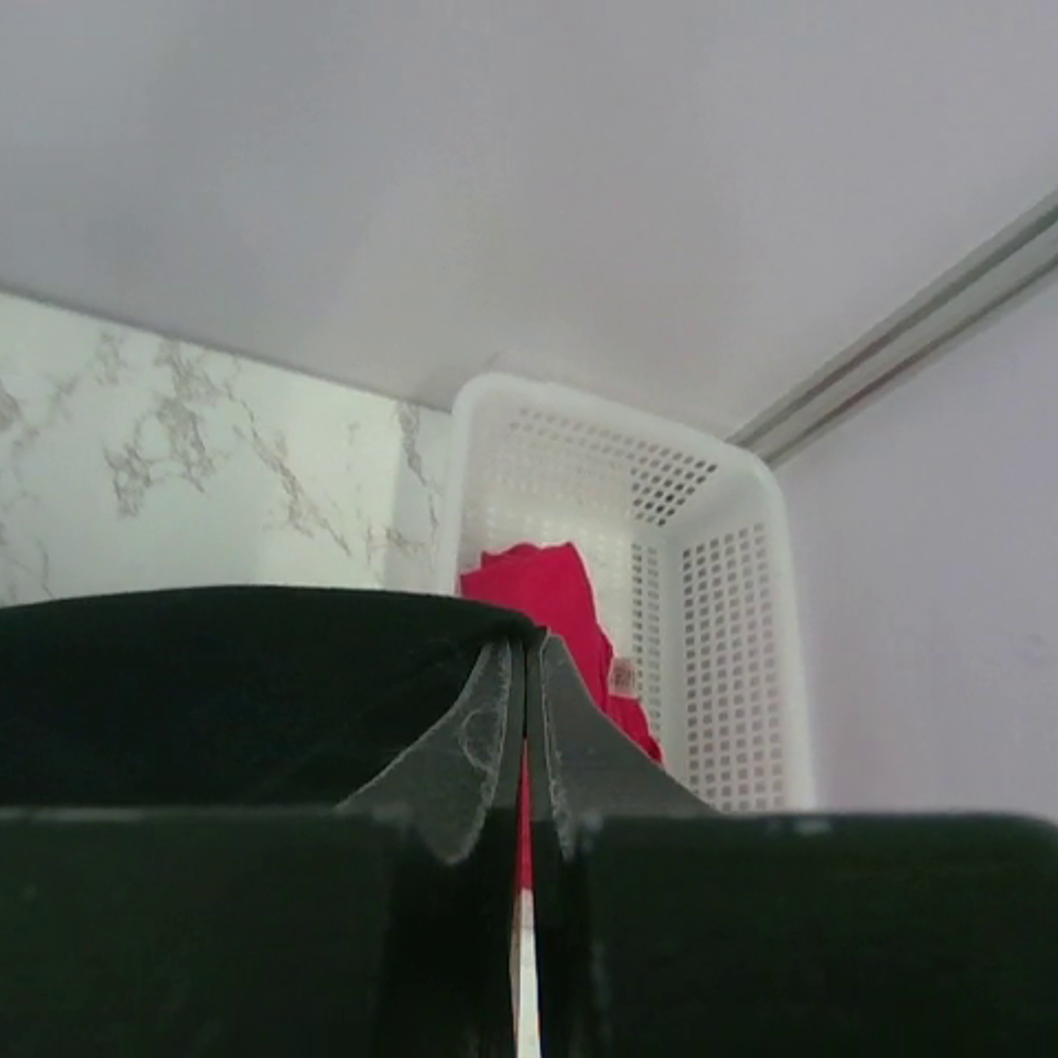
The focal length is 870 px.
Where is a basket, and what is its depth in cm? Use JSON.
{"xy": [671, 512], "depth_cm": 68.6}
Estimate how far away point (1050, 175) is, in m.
0.439
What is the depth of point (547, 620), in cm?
53.1
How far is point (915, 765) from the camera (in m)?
0.485
